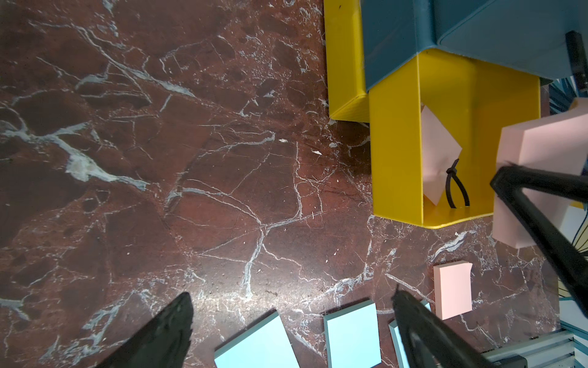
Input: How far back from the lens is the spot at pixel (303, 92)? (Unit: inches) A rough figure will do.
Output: 11 inches
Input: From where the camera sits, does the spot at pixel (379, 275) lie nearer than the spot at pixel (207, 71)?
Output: no
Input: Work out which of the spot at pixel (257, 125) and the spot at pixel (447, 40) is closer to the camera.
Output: the spot at pixel (447, 40)
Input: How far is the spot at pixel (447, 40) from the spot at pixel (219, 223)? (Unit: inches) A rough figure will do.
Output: 10 inches
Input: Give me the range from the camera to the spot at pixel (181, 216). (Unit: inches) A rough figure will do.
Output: 9 inches
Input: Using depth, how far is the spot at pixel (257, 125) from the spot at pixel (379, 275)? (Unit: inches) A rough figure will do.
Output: 10 inches
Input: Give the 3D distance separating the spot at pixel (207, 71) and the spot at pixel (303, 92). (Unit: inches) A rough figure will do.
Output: 5 inches
